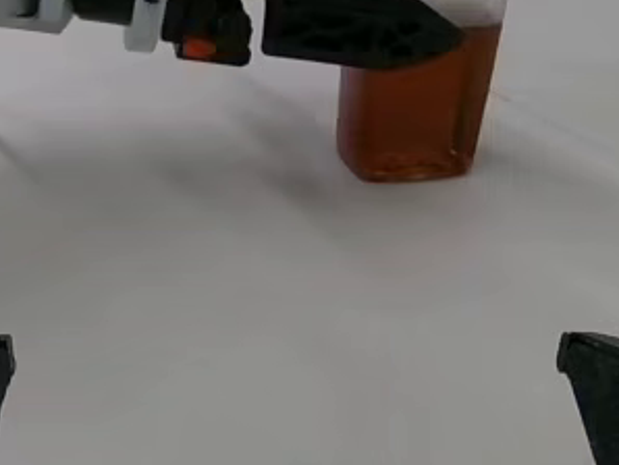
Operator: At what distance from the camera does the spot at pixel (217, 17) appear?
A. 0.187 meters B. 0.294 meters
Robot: B. 0.294 meters
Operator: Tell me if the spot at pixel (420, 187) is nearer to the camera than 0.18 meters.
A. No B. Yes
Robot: A. No
